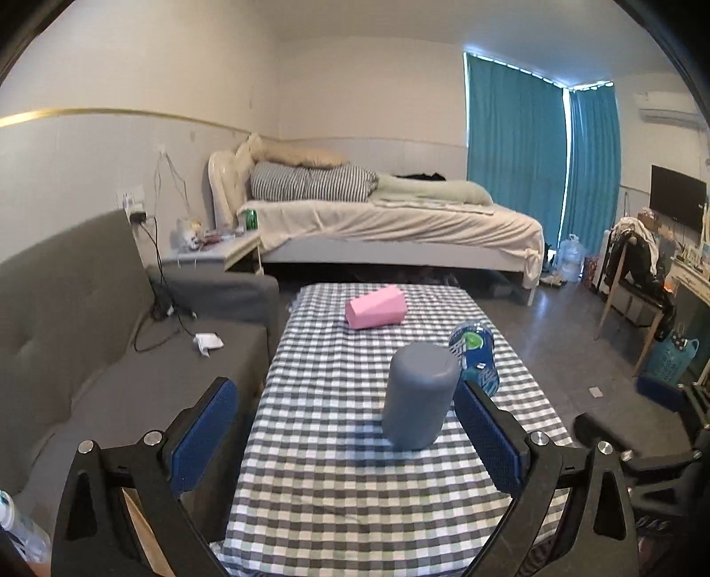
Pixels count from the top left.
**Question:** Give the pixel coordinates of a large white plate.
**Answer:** Not in frame.

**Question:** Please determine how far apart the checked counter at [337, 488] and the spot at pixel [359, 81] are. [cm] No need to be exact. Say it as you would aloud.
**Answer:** Three hundred twenty-nine centimetres.

